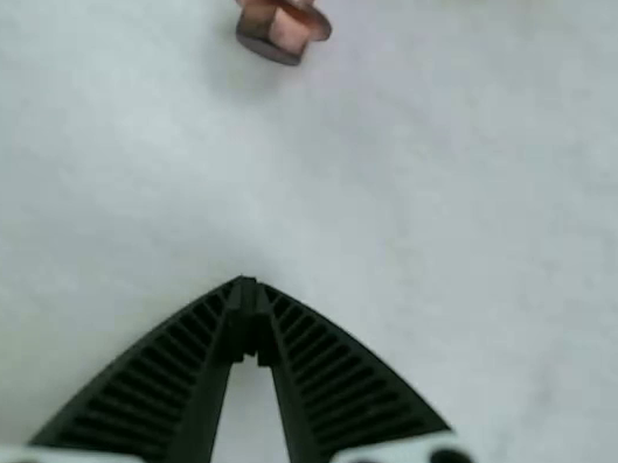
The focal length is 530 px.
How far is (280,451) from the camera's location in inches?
5.01

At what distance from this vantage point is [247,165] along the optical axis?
4.65 inches

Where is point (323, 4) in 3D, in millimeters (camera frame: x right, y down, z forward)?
(3, -49, 114)

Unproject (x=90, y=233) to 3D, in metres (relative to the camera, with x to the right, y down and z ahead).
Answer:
(-0.051, 0.001, 0.121)

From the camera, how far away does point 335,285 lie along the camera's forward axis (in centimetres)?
12.1

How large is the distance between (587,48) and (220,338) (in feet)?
0.32

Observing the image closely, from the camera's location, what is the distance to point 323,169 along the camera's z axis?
118 mm

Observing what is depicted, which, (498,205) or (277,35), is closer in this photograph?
(277,35)

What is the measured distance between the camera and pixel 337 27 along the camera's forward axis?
0.375ft

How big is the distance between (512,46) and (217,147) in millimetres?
67

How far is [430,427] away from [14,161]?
104 mm

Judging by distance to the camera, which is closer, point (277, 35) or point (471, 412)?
point (277, 35)

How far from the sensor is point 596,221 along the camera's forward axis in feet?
0.39

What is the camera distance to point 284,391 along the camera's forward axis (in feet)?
0.31

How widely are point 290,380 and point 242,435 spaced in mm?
42

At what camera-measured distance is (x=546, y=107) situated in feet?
0.38

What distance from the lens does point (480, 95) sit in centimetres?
11.6

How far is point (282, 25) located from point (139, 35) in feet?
0.12

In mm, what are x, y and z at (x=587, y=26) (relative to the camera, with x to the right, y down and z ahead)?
(59, -44, 114)

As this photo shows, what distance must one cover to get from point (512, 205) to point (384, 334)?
0.04 m
